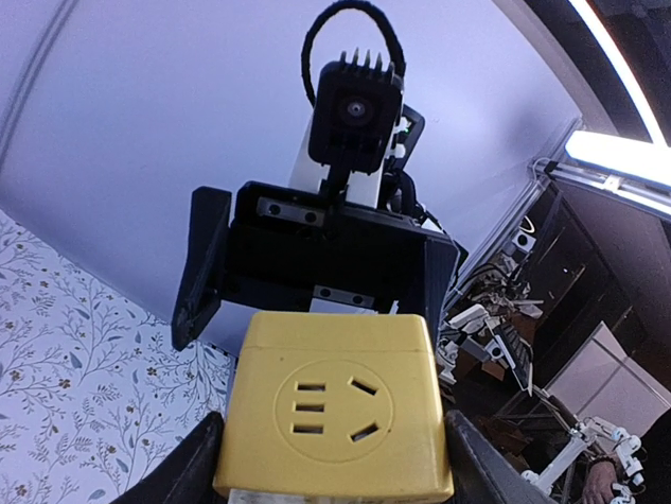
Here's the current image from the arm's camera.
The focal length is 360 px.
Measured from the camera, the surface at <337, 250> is 19.2cm away.
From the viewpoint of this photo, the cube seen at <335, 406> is 8.8cm away.
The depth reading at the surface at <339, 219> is 18.0cm.
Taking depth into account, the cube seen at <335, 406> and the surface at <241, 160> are 61.8cm apart.
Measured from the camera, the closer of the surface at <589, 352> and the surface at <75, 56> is the surface at <75, 56>.
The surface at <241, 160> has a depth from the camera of 64.2cm.
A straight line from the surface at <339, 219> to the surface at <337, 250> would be 2.0cm long.
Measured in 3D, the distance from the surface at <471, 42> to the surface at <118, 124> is 72.2cm.
